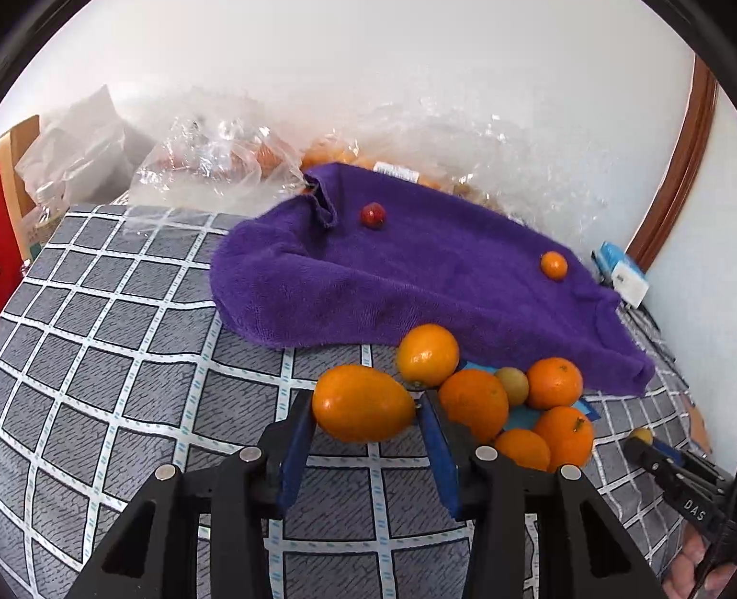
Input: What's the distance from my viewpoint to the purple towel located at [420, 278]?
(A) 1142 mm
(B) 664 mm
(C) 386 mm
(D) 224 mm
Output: (D) 224 mm
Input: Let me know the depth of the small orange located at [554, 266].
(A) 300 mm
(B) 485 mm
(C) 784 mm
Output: (A) 300 mm
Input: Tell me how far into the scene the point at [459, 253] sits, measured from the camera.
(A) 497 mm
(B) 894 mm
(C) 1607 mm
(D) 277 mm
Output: (D) 277 mm
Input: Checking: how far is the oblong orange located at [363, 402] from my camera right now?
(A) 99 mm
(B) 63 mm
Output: (A) 99 mm
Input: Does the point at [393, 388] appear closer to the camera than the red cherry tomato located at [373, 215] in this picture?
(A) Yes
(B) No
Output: (A) Yes
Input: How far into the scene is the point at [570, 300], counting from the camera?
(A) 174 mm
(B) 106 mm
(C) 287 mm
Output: (C) 287 mm
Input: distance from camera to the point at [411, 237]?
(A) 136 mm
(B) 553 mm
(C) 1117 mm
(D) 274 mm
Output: (D) 274 mm
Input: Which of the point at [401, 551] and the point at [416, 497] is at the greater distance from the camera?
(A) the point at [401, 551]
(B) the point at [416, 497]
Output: (B) the point at [416, 497]
